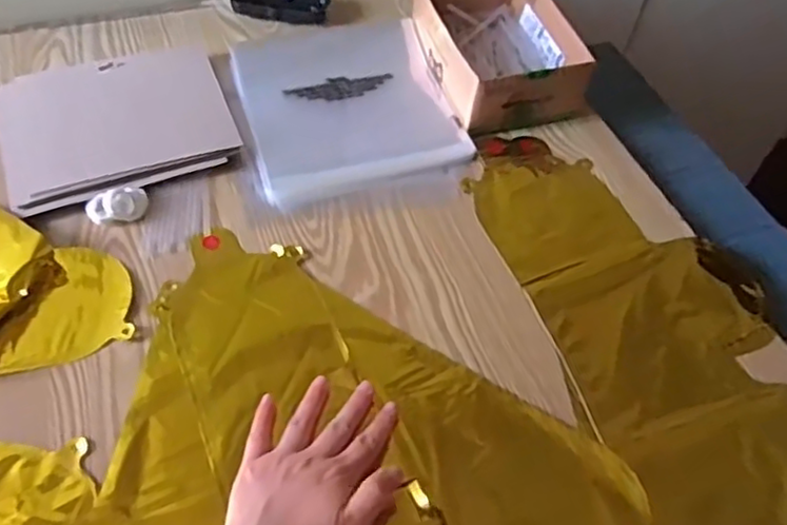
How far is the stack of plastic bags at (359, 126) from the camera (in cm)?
70.1
